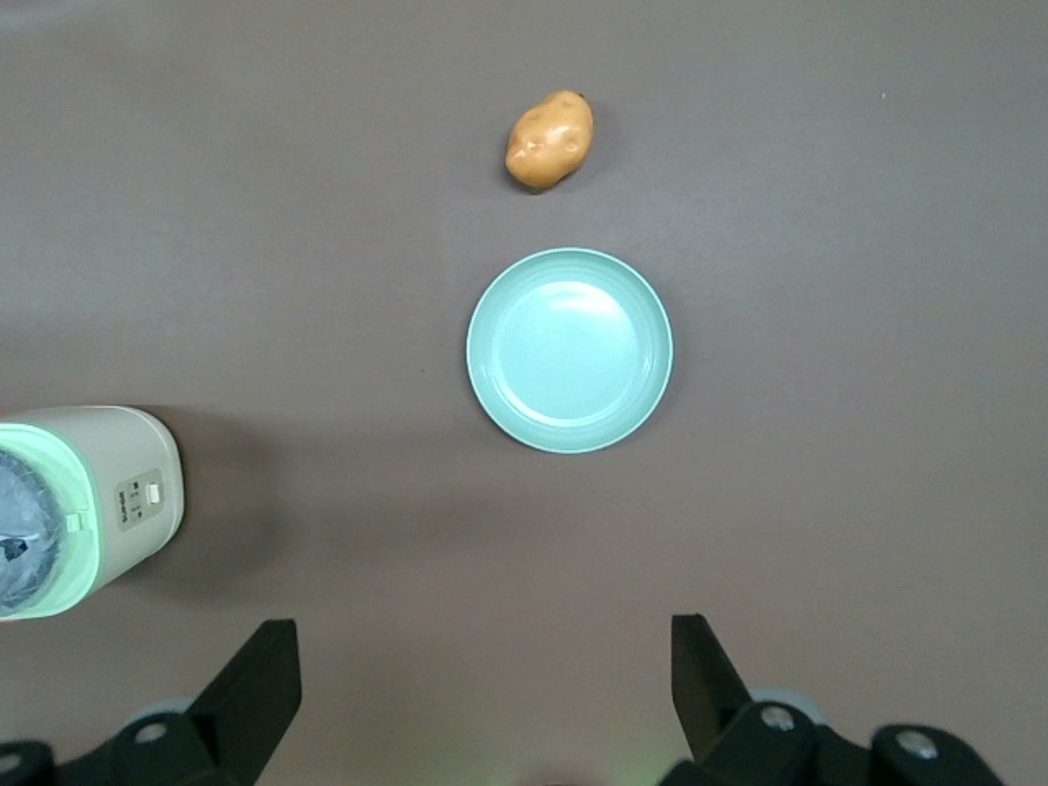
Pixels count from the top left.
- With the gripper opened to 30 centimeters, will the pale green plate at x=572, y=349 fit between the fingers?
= yes
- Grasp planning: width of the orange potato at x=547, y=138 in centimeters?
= 9.1
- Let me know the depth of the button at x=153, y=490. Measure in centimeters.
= 58.5
